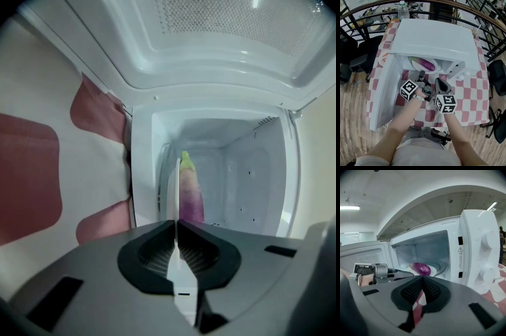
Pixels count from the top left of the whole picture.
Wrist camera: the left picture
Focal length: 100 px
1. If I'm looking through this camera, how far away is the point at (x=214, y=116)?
Roughly 12.1 centimeters.
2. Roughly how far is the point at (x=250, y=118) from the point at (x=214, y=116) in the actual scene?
Roughly 5.5 centimeters.
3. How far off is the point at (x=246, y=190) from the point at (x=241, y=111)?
Roughly 20.4 centimeters.
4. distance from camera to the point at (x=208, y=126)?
Roughly 20.8 centimeters.
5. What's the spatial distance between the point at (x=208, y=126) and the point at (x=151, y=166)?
Roughly 17.3 centimeters.
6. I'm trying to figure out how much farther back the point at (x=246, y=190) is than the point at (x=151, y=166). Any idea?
Roughly 9.6 centimeters.
